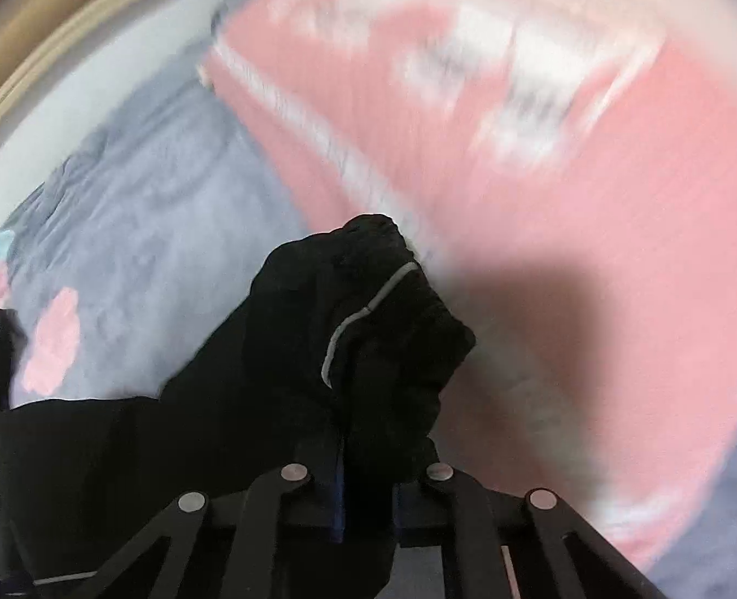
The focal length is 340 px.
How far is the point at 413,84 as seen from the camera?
16.8 cm

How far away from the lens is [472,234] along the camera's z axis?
0.503 ft

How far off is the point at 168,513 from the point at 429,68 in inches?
9.02

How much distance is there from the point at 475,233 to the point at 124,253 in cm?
36.1

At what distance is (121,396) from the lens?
0.757 ft

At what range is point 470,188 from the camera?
0.503 feet

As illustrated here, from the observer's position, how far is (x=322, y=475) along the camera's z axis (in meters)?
0.078

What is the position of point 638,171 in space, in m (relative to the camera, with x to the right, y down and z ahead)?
(0.134, -0.067, 0.120)

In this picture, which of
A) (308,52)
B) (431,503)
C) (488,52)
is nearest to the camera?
(431,503)

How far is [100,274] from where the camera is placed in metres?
0.306

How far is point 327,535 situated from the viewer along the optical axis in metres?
0.062

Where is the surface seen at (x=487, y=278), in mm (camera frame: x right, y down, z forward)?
(55, -10, 150)

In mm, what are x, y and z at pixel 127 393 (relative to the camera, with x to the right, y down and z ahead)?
(-209, 77, 231)

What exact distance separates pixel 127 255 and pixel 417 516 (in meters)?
0.380

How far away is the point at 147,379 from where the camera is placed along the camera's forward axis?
0.762 ft

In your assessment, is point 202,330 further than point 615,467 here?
Yes

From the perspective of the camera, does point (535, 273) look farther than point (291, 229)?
No

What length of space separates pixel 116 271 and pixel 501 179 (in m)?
0.374

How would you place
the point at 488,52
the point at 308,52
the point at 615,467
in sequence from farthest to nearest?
the point at 308,52 → the point at 488,52 → the point at 615,467

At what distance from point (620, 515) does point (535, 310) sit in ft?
0.391

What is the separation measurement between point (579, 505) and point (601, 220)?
137mm

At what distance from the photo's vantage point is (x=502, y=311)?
5.79 inches
